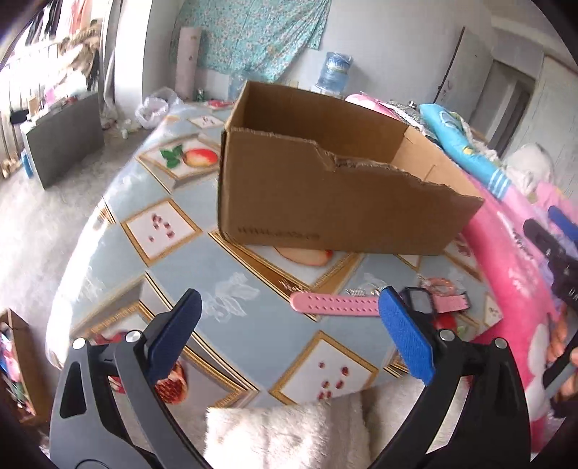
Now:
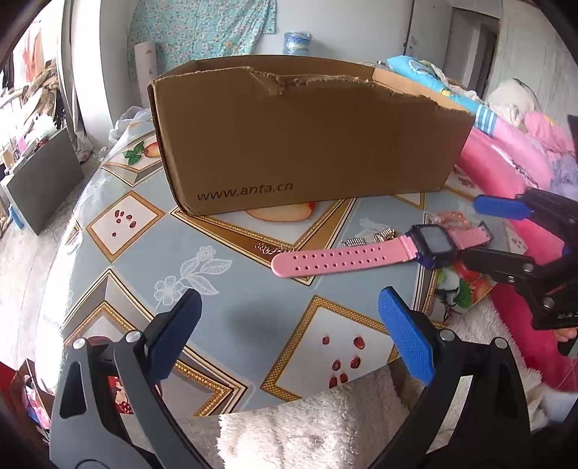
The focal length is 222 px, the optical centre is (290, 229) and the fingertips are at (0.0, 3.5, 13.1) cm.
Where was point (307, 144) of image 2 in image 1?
[342, 210]
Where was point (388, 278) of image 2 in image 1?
[376, 327]
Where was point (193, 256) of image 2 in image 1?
[227, 279]
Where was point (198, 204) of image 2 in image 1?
[237, 234]
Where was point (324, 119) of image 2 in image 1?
[360, 195]
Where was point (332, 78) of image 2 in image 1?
[377, 165]
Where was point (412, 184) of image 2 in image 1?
[415, 247]
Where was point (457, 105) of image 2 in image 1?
[472, 182]
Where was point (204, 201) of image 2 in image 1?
[243, 233]
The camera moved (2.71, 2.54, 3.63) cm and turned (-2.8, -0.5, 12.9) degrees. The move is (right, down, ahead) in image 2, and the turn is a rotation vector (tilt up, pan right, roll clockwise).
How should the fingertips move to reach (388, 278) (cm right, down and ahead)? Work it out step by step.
Same point in image 1: (376, 327)
Lens distortion: too large to triangulate
Depth ≈ 14.9 cm
Right of the camera ≈ 7.2 cm
Down from the camera ≈ 3.6 cm
Offset = (right, down, depth) − fingertips = (7.2, 3.6, 14.9) − (0.0, 3.5, 13.1) = (7.2, 0.1, 1.8) cm
Is that point where the fingertips would close? no
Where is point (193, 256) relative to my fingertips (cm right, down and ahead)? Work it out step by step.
Same point in image 1: (227, 279)
Lens distortion: too large to triangulate
Depth ≈ 14.9 cm
Right of the camera ≈ -7.0 cm
Down from the camera ≈ 2.0 cm
Offset = (right, down, depth) − fingertips = (-7.0, 2.0, 14.9) − (0.0, 3.5, 13.1) = (-7.0, -1.5, 1.8) cm
Is that point where the fingertips would close? no
